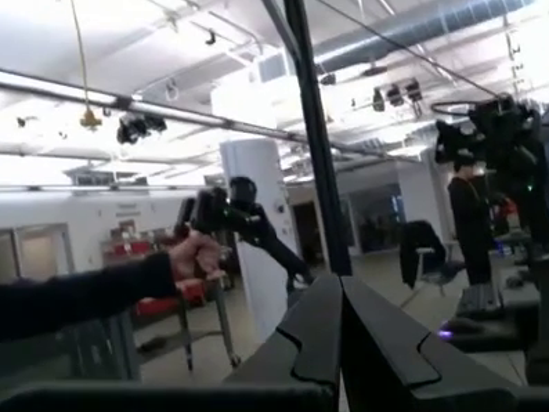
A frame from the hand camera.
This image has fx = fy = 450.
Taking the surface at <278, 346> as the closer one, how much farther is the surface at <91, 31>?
3.27 meters
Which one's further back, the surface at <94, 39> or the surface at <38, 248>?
The surface at <38, 248>
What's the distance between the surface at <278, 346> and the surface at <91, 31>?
3.75 meters
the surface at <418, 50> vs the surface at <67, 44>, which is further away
The surface at <418, 50>
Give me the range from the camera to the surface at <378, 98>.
4.88 meters
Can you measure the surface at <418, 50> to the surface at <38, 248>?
4.34 meters
